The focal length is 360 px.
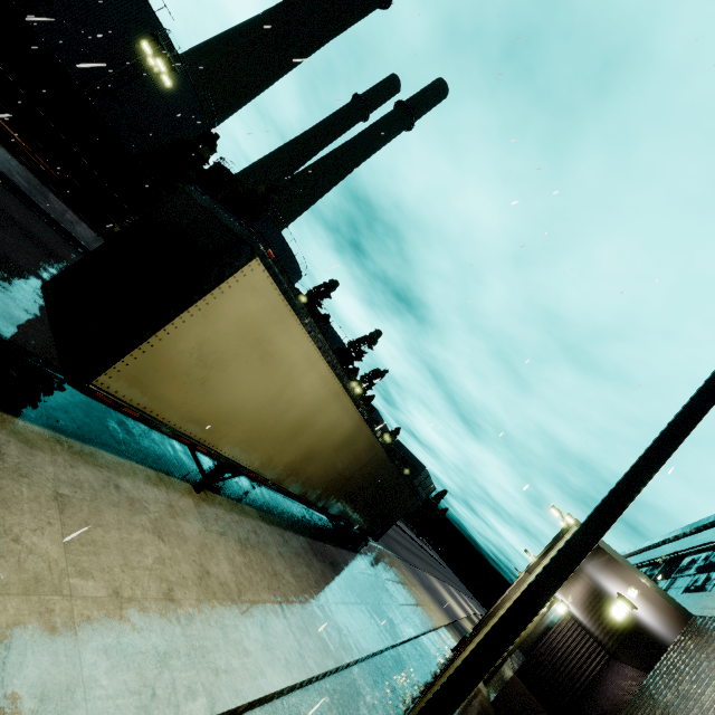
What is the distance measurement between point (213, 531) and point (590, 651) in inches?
688

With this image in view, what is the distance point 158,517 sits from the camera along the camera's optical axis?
5195 mm

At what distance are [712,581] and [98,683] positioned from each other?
31.7ft

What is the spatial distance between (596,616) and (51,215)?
932 inches

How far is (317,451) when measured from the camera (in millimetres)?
8453

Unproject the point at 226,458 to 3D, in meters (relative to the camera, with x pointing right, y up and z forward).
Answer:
(-2.39, -1.84, 6.50)

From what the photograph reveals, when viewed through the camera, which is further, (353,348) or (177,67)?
(353,348)

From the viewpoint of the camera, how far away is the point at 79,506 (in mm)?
4094

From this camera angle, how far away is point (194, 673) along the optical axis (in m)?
3.75

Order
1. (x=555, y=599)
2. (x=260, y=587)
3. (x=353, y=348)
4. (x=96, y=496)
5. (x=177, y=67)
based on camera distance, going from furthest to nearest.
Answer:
(x=353, y=348) → (x=177, y=67) → (x=555, y=599) → (x=260, y=587) → (x=96, y=496)

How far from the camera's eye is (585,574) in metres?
8.98

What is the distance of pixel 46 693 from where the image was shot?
8.36 ft

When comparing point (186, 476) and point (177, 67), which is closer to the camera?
point (186, 476)

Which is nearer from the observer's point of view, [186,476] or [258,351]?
[258,351]

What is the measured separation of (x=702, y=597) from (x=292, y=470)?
7.85 meters

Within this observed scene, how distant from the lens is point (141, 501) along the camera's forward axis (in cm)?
515

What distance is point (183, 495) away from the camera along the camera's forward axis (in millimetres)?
6320

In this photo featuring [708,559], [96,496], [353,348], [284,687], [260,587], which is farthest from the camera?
[353,348]

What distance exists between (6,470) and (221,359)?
8.23 ft

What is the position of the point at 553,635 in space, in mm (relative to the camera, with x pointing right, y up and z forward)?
(8467, -11988, 15438)

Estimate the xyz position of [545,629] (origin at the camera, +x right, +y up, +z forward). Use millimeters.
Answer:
(8738, -12627, 16594)

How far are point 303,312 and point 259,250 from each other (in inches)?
53.7

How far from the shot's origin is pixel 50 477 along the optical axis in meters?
4.05
